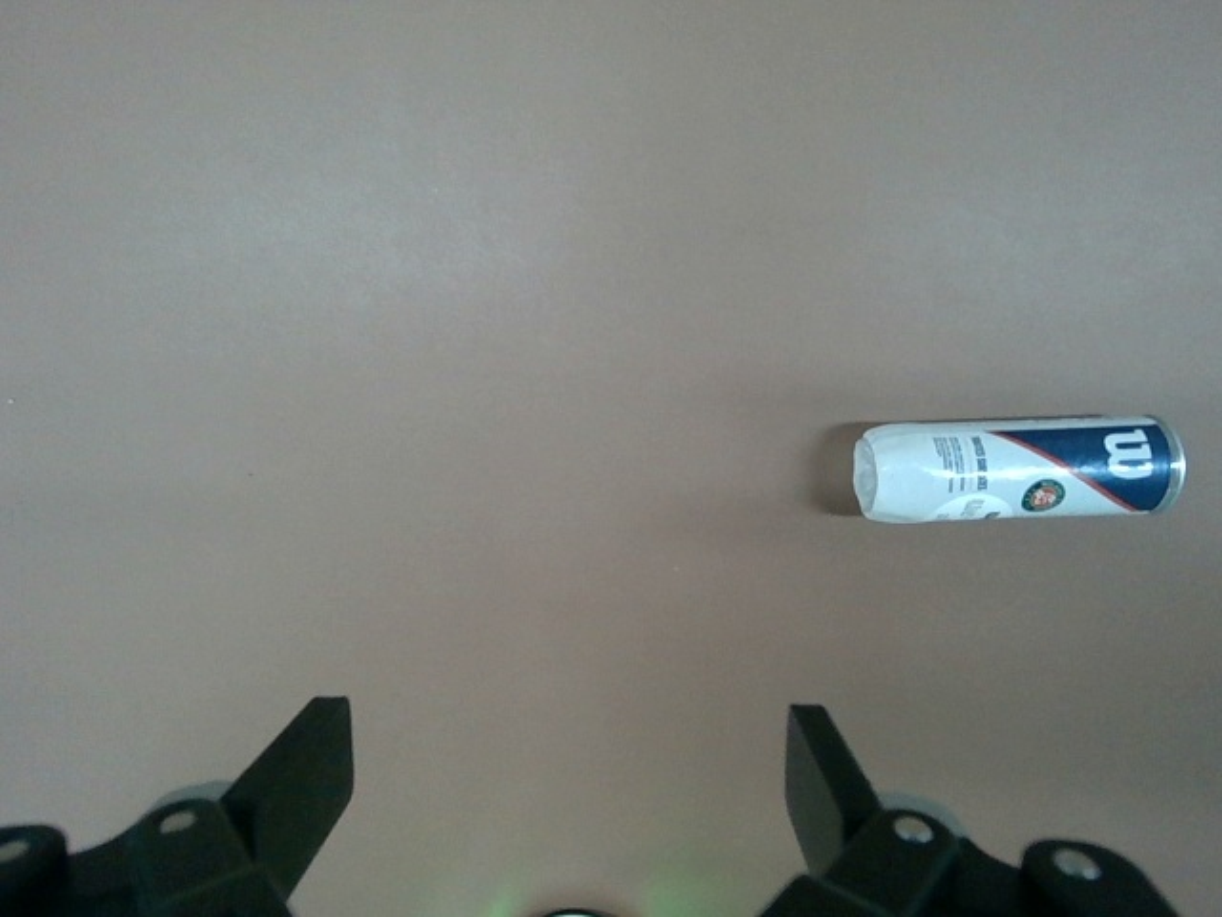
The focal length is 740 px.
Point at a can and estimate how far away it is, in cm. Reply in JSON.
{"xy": [1054, 467], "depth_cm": 52.1}
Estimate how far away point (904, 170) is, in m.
0.544
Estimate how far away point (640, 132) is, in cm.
54.0
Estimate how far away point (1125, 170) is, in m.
0.543
